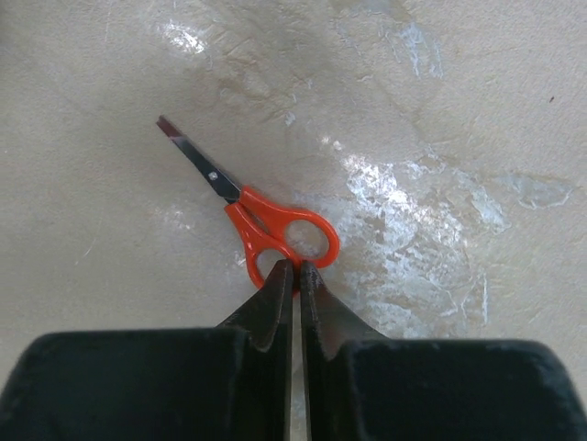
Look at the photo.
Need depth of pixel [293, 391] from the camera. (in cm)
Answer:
16.4 centimetres
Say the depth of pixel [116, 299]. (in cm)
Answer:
15.8 centimetres
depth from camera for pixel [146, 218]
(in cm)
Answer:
15.3 centimetres
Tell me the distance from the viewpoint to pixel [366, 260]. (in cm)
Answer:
15.4 centimetres
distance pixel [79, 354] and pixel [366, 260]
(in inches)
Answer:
5.2 inches
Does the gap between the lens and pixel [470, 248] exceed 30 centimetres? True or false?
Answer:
false
